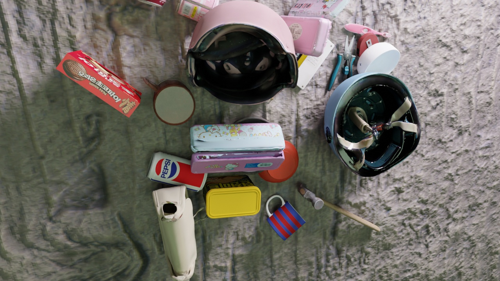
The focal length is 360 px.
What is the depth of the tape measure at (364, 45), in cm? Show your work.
Edge pixels: (356, 54), (377, 37)
Actual size parallel to the image plane ~ 6.8 cm
Apparent size = sqrt((377 - 356)**2 + (54 - 37)**2) = 27 px
Depth = focal length * actual size / apparent size = 360 * 6.8 / 27 = 90.7 cm
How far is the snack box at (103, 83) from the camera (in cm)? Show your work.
Edge pixels: (64, 56), (137, 107)
Actual size parallel to the image plane ~ 18.2 cm
Apparent size = sqrt((137 - 64)**2 + (107 - 56)**2) = 89 px
Depth = focal length * actual size / apparent size = 360 * 18.2 / 89 = 73.6 cm
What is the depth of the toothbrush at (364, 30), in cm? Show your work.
Edge pixels: (344, 26), (391, 35)
Actual size parallel to the image plane ~ 12.2 cm
Apparent size = sqrt((391 - 344)**2 + (35 - 26)**2) = 48 px
Depth = focal length * actual size / apparent size = 360 * 12.2 / 48 = 91.5 cm
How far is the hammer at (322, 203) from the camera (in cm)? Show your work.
Edge pixels: (298, 186), (379, 231)
Actual size parallel to the image plane ~ 26.0 cm
Apparent size = sqrt((379 - 298)**2 + (231 - 186)**2) = 93 px
Depth = focal length * actual size / apparent size = 360 * 26.0 / 93 = 100.6 cm
